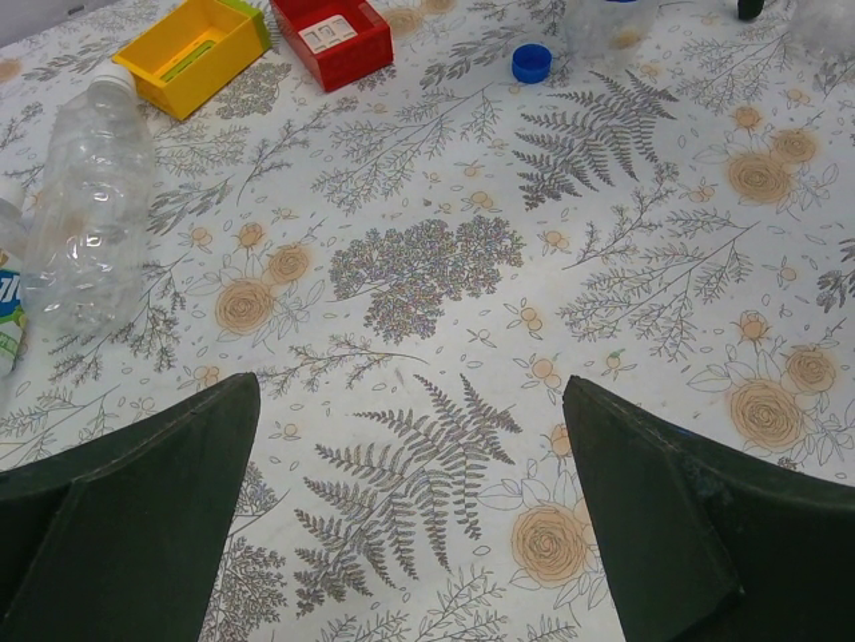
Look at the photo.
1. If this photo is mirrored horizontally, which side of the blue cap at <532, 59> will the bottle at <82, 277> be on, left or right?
right
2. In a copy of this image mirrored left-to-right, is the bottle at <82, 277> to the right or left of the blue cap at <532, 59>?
right
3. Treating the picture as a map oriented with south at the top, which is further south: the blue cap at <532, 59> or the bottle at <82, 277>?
the blue cap
